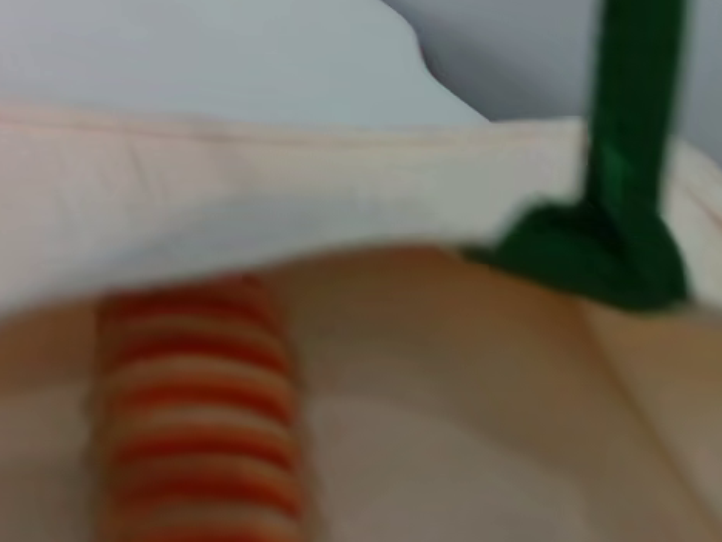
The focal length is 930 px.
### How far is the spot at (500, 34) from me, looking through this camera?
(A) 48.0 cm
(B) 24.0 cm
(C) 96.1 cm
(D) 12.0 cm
A

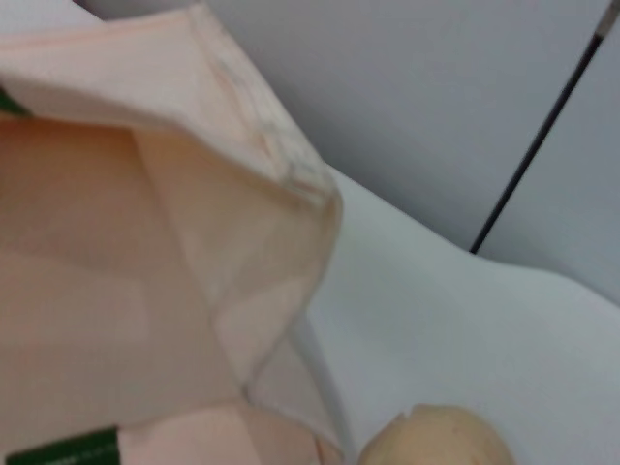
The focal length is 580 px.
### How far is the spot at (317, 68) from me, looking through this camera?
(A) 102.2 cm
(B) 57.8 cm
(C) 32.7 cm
C

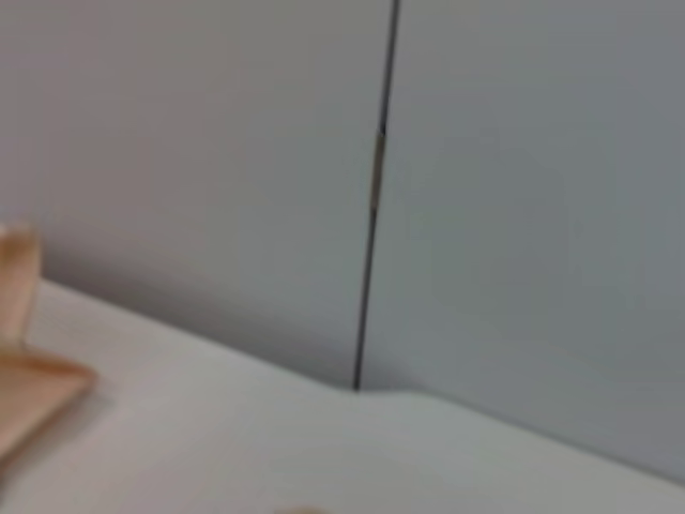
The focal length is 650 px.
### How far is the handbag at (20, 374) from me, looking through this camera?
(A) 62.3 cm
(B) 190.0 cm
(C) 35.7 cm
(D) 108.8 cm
C

